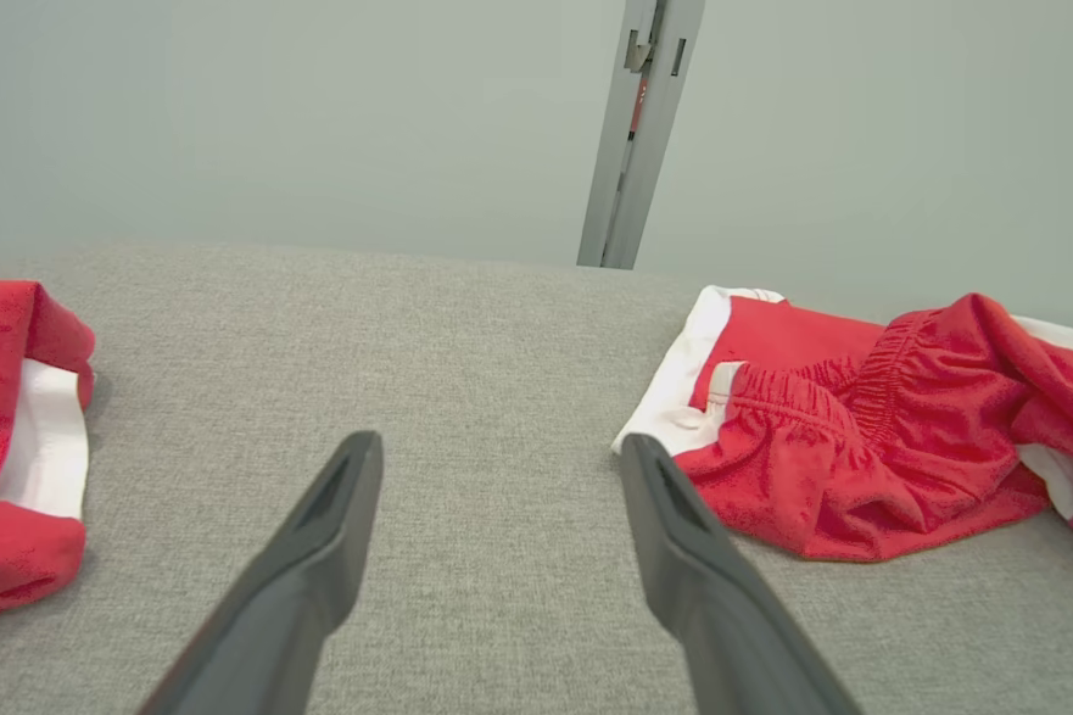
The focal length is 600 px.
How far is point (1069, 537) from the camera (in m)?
0.242
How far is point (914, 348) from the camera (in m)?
0.250
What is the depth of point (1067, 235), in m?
0.743
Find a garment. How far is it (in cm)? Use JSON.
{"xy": [849, 430], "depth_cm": 21.9}
